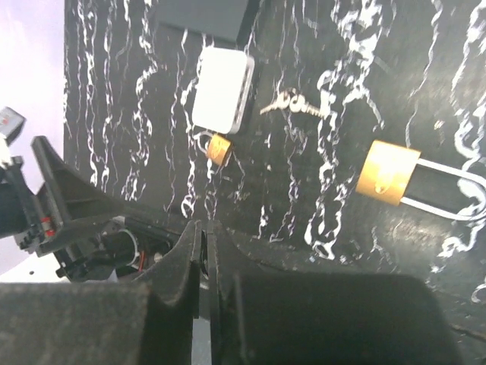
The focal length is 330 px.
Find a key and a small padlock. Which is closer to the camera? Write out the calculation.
Key: pixel (282, 102), depth ~ 41.0 cm
Small padlock: pixel (217, 150), depth ~ 46.3 cm
Depths: 41.0 < 46.3
Closer: key
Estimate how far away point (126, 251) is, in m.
0.56
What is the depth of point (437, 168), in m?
0.32
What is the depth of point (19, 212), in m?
0.34
